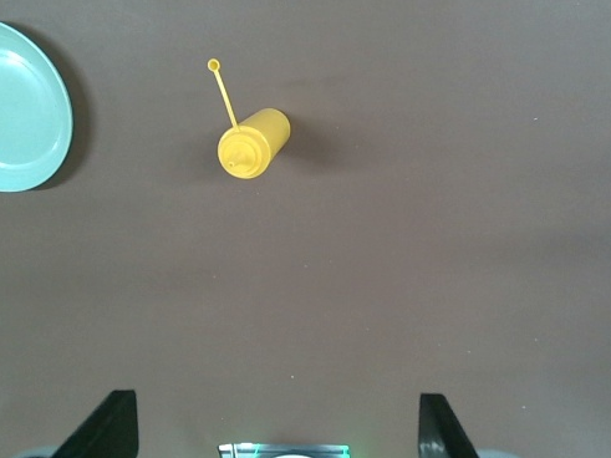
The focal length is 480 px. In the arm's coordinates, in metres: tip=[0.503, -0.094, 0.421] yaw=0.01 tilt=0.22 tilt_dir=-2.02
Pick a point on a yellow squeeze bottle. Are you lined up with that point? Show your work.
Yellow squeeze bottle: pixel (249, 146)
Going straight down, the gripper lands at: (337, 166)
Gap right in the picture ≈ -0.069 m
Gap up in the picture ≈ 0.047 m
Picture right, in the arm's axes = (cos(yaw), sin(yaw)) = (cos(0.01), sin(0.01)) = (1.000, 0.010)
Picture up, in the arm's axes = (-sin(yaw), cos(yaw)) = (-0.010, 1.000)
Move = gap right * picture right + gap up * picture up = -0.069 * (1.000, 0.010) + 0.047 * (-0.010, 1.000) = (-0.069, 0.046) m
Target = tip + move = (0.503, -0.094) + (-0.069, 0.046) = (0.434, -0.048) m
Length of the move = sqrt((-0.069)^2 + 0.046^2) = 0.083 m
Lined up (within 0.02 m)? 0.083 >= 0.02, so no
